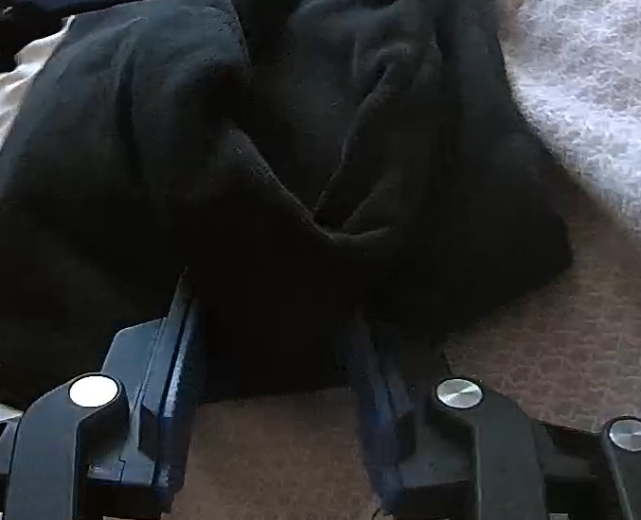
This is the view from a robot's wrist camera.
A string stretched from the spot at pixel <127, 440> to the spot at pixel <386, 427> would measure 0.037 metres.
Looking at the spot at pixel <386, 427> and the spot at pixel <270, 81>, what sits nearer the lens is the spot at pixel <386, 427>.
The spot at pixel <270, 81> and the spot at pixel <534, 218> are 0.067 metres apart.
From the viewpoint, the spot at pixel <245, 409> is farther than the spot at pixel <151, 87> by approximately 0.030 metres.
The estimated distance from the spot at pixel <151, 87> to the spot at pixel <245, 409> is 0.083 metres.
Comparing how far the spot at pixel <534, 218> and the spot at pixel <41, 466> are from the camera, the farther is the spot at pixel <534, 218>.
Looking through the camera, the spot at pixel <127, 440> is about 0.079 metres away.
